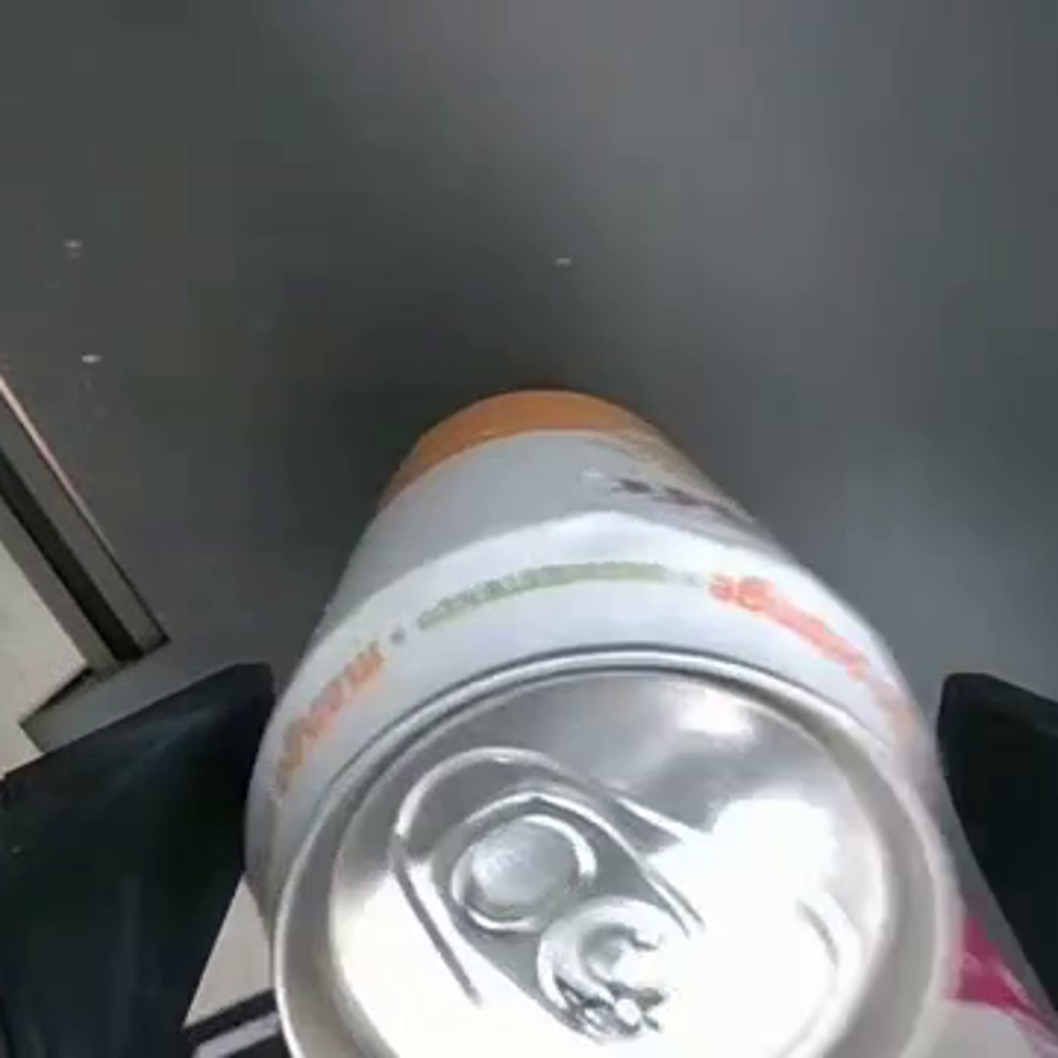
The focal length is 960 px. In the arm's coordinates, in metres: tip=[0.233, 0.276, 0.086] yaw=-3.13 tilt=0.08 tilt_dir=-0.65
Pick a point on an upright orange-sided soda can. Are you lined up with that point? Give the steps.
Upright orange-sided soda can: pixel (592, 765)
Where the gripper would land: (615, 700)
Offset right in the picture ≈ -0.003 m
Offset up in the picture ≈ 0.003 m
Picture right, in the arm's axes = (cos(yaw), sin(yaw)) = (cos(-3.13), sin(-3.13)) = (-1.000, -0.012)
Picture up, in the arm's axes = (-sin(yaw), cos(yaw)) = (0.012, -1.000)
Move = offset right · picture right + offset up · picture up = -0.003 · (-1.000, -0.012) + 0.003 · (0.012, -1.000) = (0.003, -0.003) m
New position = tip + move = (0.233, 0.276) + (0.003, -0.003) = (0.236, 0.273) m
Length of the move = √(0.003² + (-0.003)²) = 0.004 m
Lined up (within 0.02 m)? 0.004 < 0.02, so yes
